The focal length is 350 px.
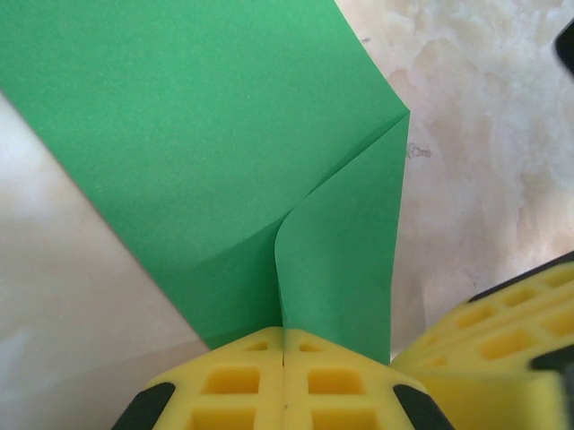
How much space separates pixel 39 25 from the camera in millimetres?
76

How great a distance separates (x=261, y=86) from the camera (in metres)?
0.10

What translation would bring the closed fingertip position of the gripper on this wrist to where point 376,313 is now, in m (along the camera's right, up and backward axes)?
(0.031, 0.003, -0.023)

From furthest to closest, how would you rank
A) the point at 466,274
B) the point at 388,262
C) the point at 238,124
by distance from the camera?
the point at 466,274 → the point at 388,262 → the point at 238,124

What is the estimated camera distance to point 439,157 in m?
0.14

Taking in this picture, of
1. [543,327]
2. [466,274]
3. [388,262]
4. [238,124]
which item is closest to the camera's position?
[543,327]

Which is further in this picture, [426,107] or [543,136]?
[543,136]

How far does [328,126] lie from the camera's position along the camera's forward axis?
0.11 m

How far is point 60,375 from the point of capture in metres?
0.07

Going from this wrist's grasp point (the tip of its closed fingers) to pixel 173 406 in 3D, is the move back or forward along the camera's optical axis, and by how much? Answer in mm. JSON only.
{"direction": "back", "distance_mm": 36}

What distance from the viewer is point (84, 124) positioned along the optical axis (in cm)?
7.9

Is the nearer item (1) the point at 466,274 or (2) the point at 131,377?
(2) the point at 131,377

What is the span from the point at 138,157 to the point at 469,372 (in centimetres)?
8.4

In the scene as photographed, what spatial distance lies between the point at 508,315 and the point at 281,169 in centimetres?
6.8

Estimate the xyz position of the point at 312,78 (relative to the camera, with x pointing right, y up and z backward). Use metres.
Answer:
(0.010, 0.044, -0.110)

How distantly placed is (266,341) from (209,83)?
0.221 ft

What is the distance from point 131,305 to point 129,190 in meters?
0.03

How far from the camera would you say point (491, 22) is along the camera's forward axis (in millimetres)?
165

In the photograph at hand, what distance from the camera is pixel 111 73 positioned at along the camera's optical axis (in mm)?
82

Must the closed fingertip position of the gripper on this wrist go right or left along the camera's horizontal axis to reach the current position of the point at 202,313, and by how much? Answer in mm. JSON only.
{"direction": "left", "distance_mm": 20}

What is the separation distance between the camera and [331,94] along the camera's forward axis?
0.11m

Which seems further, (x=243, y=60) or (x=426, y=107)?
(x=426, y=107)

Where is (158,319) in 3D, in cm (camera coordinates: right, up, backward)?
(-2.9, -2.4, -8.3)

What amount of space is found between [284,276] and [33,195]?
0.06 m

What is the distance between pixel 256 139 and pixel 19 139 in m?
0.05

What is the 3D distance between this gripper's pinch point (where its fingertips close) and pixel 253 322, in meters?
0.01

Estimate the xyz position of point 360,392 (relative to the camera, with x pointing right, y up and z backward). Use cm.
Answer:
(1.5, -3.4, -6.8)
